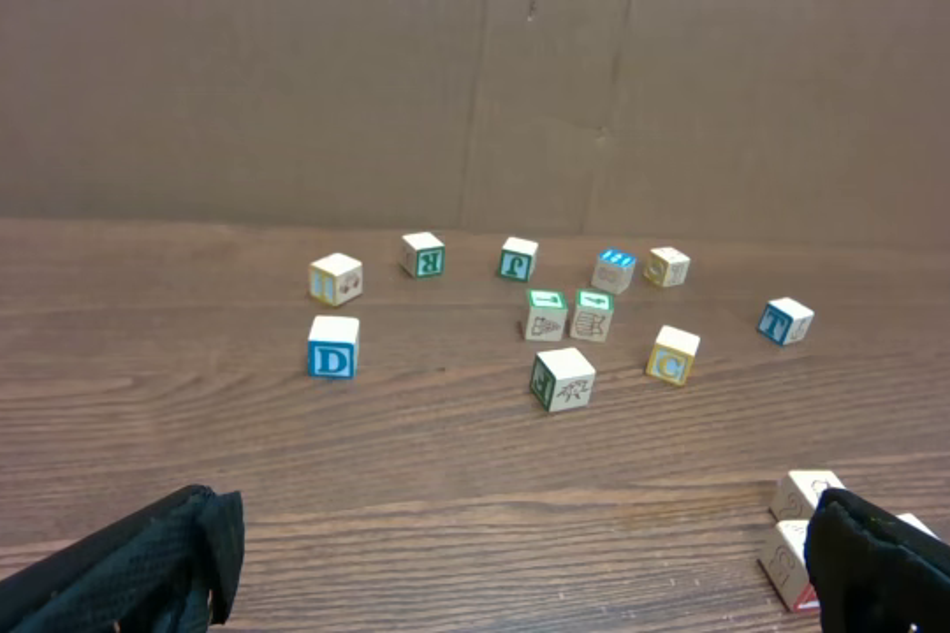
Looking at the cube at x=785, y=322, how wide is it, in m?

Roughly 0.039 m.

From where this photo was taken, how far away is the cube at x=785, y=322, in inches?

Roughly 19.8 in.

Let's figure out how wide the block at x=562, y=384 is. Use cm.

Roughly 4.7 cm.

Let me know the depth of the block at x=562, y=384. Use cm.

Roughly 37.3 cm.

